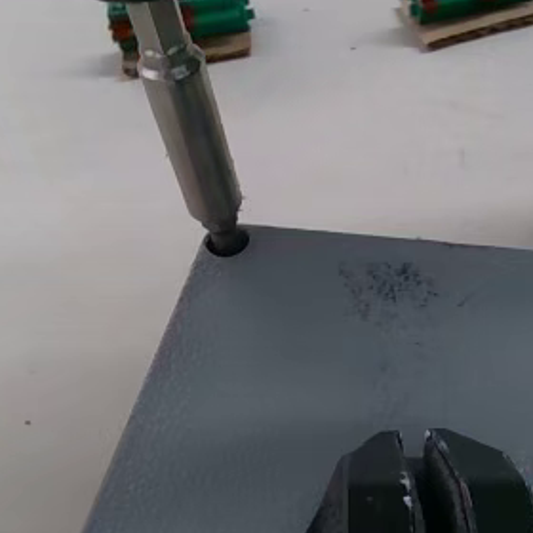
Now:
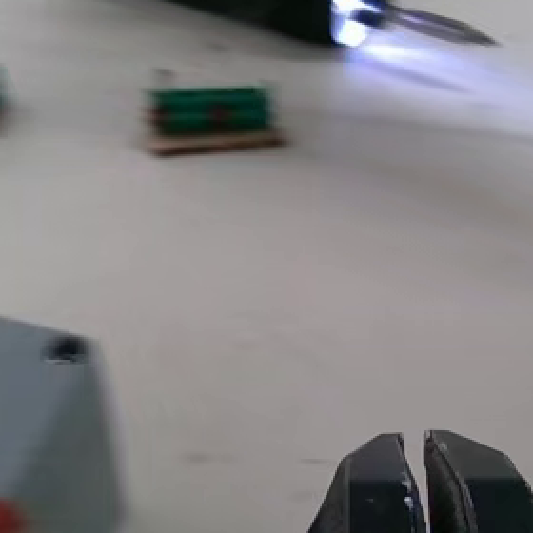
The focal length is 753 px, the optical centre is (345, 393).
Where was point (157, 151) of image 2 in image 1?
[424, 44]
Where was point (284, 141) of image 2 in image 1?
out of view
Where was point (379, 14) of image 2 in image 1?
out of view
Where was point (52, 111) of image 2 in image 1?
[301, 17]
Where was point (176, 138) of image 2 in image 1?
[444, 25]
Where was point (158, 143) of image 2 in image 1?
[426, 35]
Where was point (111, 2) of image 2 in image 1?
out of view
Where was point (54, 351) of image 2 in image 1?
out of view
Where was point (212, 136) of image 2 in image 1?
[483, 16]
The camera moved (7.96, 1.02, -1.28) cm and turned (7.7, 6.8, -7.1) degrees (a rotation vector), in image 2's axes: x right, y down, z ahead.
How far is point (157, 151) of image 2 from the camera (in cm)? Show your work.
Same point in image 1: (424, 44)
Lens distortion: small
Corrected for the turn = (424, 44) rotated by (-7.7, -6.8, 7.1) degrees = (367, 169)
Parallax in x = 367 − 157 = 210 px
Pixels from centre = 367 − 345 = 22 px
Depth = (focal length × move right − pixels from centre × move ahead) ÷ parallax = (753 × 7.96 − 22 × (-1.28)) ÷ 210 = (5993.88 − (-28.16)) ÷ 210 = 6022.04 ÷ 210 = 28.7 cm
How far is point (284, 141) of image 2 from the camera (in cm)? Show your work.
Same point in image 1: out of view, so can't triangulate
Depth ≈ 29.4 cm
